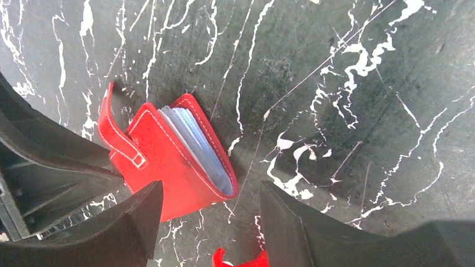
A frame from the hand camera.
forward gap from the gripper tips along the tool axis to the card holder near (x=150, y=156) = 1.2 inches
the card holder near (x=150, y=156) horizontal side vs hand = Left
